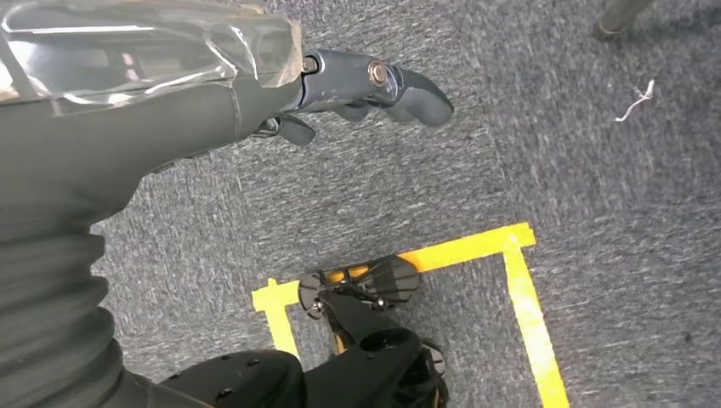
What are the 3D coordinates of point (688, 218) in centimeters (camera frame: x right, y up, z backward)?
(43.1, -2.2, -47.8)

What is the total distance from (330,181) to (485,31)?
296mm

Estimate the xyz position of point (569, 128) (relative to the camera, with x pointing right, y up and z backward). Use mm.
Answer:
(279, 97, -489)

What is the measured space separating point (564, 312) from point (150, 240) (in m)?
0.639

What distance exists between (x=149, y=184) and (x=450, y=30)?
51.1 centimetres

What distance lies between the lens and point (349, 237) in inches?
21.46

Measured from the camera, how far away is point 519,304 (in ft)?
1.704

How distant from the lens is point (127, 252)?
1.964ft

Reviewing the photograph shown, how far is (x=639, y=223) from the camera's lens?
48.7 centimetres

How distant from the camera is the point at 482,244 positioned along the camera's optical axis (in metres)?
0.518

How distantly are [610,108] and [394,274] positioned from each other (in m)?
0.364

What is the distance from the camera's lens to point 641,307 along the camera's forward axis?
1.629 feet

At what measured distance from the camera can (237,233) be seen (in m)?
0.569

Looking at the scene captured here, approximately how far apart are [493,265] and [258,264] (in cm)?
35.2

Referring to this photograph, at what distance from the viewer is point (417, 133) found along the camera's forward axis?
0.518m

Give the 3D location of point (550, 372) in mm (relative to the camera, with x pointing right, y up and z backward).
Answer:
(272, -246, -522)

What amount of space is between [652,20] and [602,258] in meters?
0.314

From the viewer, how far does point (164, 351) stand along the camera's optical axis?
608 millimetres
